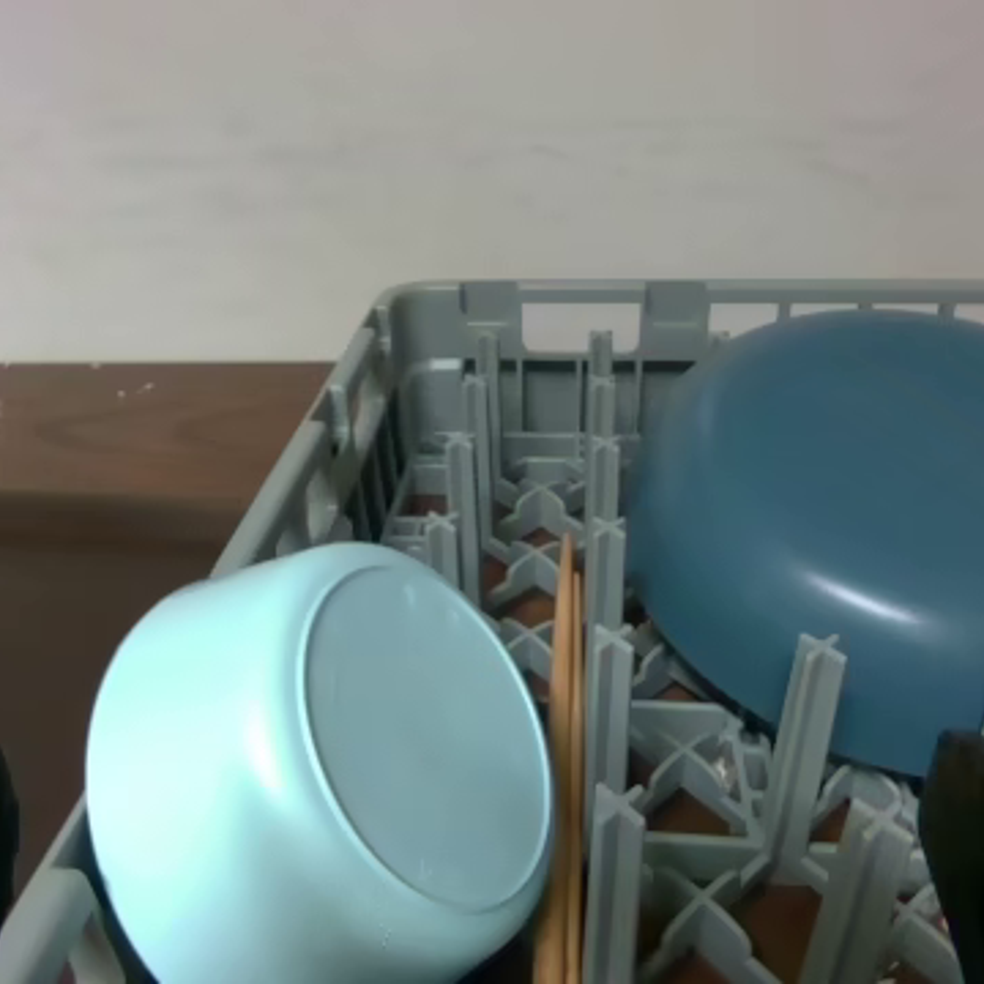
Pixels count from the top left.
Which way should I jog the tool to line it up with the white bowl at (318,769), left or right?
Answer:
Left
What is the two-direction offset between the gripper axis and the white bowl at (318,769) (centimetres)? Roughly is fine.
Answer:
Left 3 cm, then down 5 cm
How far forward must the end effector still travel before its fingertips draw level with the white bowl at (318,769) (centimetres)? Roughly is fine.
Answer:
6 cm
